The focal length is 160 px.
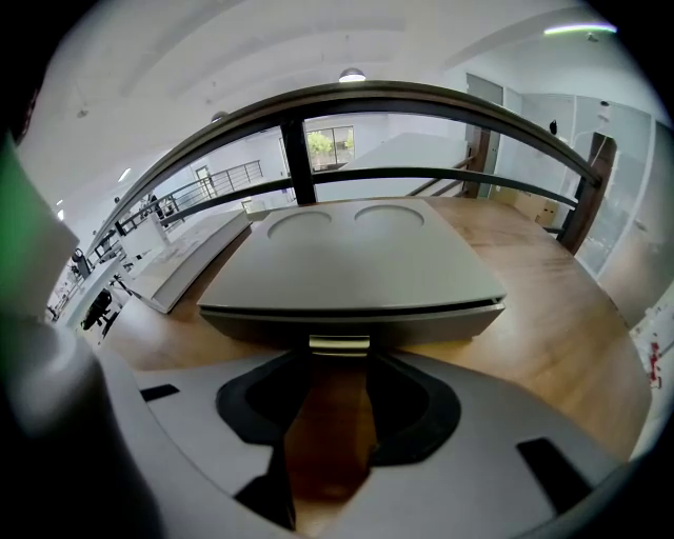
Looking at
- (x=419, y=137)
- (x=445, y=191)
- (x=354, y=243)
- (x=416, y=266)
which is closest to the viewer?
(x=416, y=266)

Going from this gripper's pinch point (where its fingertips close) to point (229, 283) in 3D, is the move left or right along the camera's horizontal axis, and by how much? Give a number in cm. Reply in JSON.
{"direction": "left", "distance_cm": 9.2}

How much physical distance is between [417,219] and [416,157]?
204.7 centimetres

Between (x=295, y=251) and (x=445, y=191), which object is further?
(x=445, y=191)

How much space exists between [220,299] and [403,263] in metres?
0.146

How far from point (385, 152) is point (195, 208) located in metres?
1.859

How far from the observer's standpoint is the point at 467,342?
10.9 centimetres

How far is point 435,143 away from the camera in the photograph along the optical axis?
1.396 m

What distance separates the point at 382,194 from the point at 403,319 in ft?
6.515

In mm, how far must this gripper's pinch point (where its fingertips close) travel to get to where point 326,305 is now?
33

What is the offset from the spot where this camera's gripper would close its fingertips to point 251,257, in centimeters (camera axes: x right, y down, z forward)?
(-7.9, -6.5, 4.2)

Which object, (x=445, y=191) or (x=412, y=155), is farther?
(x=445, y=191)

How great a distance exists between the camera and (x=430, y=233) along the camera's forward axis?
12.4 cm

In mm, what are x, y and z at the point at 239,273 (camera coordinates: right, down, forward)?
(-94, 4, 139)

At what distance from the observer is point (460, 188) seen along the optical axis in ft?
5.586

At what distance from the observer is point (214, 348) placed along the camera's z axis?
13.4 centimetres

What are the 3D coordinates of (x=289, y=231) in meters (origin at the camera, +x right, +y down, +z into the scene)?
(-0.059, -0.046, 0.188)

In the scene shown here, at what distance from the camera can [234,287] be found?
0.126 meters

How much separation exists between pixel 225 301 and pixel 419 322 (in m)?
0.134

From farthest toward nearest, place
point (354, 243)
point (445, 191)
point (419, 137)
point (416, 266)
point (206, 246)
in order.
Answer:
point (445, 191) > point (419, 137) > point (206, 246) > point (354, 243) > point (416, 266)

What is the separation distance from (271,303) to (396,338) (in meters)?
0.087

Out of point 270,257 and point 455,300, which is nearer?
point 455,300

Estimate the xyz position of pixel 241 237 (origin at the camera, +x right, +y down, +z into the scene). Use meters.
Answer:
(-0.210, -0.069, 0.316)

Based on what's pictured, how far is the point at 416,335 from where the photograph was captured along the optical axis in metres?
0.098

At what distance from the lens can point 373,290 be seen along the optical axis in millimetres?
98

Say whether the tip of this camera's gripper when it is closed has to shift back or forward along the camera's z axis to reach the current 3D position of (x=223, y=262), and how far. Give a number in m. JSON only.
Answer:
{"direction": "forward", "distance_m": 0.147}

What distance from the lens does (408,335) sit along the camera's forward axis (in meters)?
0.097
